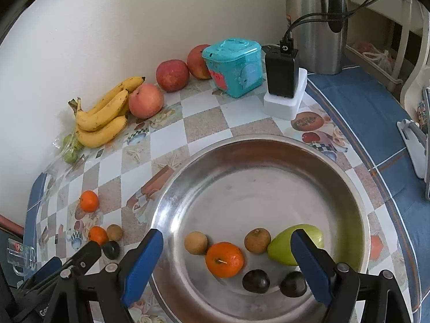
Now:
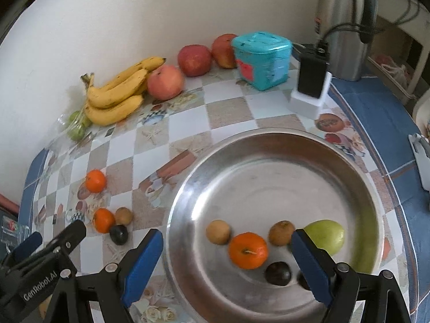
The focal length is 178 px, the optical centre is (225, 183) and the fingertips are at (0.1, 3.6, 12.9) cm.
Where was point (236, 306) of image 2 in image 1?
[219, 313]
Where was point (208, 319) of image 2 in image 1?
out of view
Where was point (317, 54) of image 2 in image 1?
[281, 52]
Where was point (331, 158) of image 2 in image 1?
[306, 159]
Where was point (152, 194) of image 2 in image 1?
[138, 211]
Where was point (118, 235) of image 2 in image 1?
[110, 251]
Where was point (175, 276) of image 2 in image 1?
[158, 287]
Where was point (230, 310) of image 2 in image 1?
[214, 318]
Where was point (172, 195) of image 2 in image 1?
[152, 211]
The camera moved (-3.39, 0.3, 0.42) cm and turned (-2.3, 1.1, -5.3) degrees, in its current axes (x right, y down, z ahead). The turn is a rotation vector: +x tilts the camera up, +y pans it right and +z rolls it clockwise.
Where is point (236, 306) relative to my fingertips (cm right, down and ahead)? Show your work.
Same point in image 1: (219, 313)
Lens distortion: too large to triangulate
Depth ≈ 15.6 cm
Right of the camera ≈ 1.2 cm
Down from the camera ≈ 13.0 cm
From the fingertips = (right, down, depth) - fingertips = (1.2, 13.0, 15.6) - (0.1, 3.6, 12.9) = (1.1, 9.4, 2.7) cm
Between the fingers? no
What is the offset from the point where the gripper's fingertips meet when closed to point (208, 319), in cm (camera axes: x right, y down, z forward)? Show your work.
Same point in image 1: out of view, so can't triangulate
Depth ≈ 13.1 cm
Right of the camera ≈ -1.6 cm
Down from the camera ≈ 12.9 cm
From the fingertips = (right, down, depth) - fingertips = (-1.6, 12.9, 13.1) - (0.1, 3.6, 12.9) = (-1.7, 9.3, 0.2) cm
Between the fingers? no
